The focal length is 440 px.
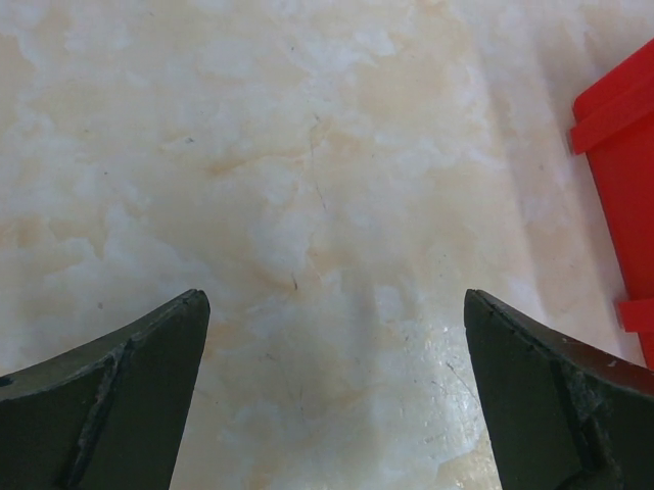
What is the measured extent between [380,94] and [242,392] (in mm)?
150

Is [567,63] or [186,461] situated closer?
[186,461]

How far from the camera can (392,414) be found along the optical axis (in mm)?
180

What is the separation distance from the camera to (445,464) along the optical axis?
0.178 m

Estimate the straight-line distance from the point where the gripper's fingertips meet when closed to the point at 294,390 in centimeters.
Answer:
4.9

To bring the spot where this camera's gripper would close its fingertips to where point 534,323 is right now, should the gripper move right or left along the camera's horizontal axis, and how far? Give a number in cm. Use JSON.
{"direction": "right", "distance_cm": 5.1}

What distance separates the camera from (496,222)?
0.209 metres

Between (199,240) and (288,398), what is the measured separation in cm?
7.4

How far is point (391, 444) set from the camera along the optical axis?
177 millimetres

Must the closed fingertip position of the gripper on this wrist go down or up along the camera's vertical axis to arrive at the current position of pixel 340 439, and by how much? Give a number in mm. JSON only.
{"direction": "down", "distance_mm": 58}

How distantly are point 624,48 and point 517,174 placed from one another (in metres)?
0.116

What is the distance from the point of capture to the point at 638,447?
6.3 centimetres

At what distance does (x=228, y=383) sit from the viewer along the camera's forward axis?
6.79 inches

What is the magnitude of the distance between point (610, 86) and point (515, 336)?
0.538 ft

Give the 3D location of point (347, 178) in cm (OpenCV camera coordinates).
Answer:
(1.0, -3.0, 20.2)

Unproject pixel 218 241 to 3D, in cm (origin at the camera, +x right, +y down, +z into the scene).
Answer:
(-4.5, -0.1, 18.5)

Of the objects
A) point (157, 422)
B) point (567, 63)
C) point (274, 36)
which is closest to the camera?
point (157, 422)

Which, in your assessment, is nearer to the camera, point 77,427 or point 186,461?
point 77,427

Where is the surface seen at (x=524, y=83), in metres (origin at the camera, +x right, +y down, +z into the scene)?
(0.105, -0.086, 0.231)

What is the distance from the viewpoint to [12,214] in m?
0.174

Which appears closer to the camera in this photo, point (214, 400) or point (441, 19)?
point (214, 400)

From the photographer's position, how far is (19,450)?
63 mm

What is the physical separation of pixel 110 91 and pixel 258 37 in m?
0.072

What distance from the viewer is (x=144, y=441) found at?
0.101m

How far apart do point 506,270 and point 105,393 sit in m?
0.174

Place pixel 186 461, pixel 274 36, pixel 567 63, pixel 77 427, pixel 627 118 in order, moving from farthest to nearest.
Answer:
pixel 567 63
pixel 274 36
pixel 627 118
pixel 186 461
pixel 77 427

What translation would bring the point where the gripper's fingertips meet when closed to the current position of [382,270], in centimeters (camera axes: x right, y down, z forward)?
(2.2, -0.8, 4.5)
